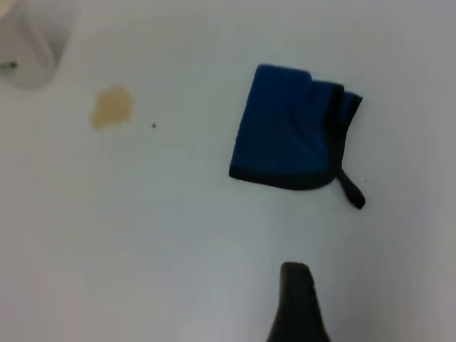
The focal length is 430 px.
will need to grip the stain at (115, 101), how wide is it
~46 mm
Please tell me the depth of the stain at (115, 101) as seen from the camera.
~467 mm
